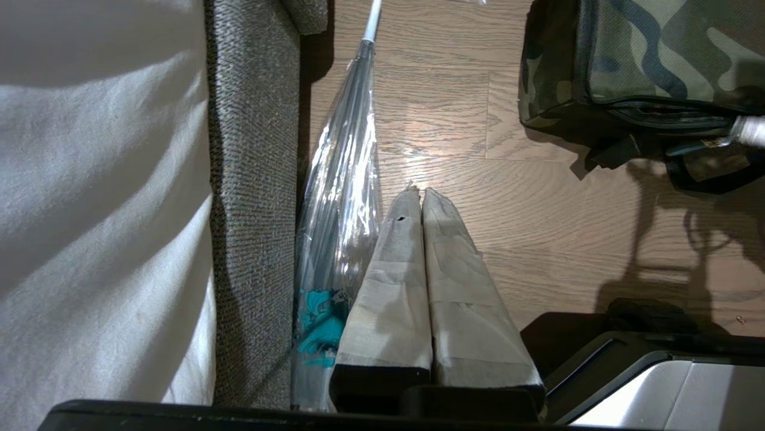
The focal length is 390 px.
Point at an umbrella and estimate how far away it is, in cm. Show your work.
Position in the image: (338, 222)
Edge pixels: (304, 197), (377, 212)
Apparent size = sqrt((377 - 304)**2 + (212 - 197)**2) = 75 px
True size ~ 10.4 cm
Depth = focal length * true size / apparent size = 390 * 10.4 / 75 = 54.1 cm
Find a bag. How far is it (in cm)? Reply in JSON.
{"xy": [643, 67], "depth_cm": 39.1}
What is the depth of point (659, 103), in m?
0.40
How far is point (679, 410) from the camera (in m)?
0.33
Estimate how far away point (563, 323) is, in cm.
58.3
